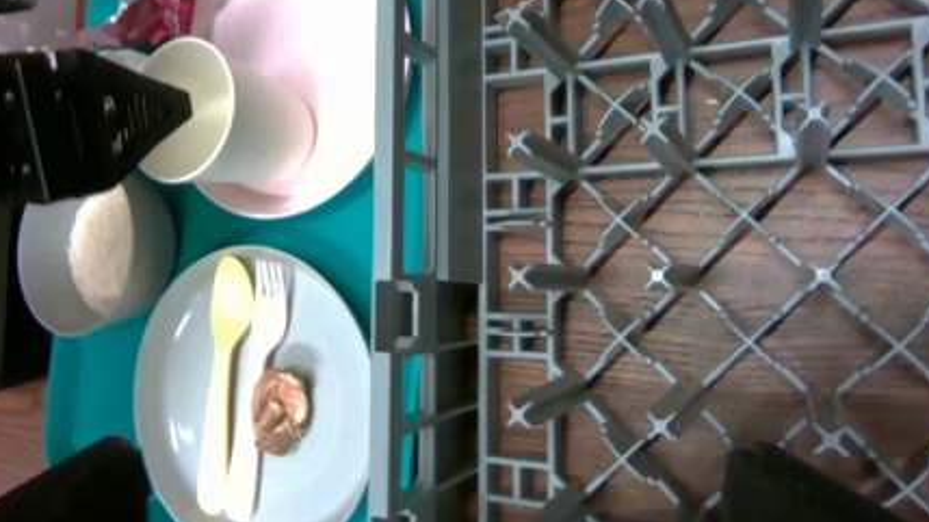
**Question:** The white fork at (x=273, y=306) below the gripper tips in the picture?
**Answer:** No

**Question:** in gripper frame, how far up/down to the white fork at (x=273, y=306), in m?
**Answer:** 0.154 metres down

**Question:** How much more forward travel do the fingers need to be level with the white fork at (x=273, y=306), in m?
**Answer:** Around 0.295 metres

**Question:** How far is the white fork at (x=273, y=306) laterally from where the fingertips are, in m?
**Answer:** 0.099 metres to the left

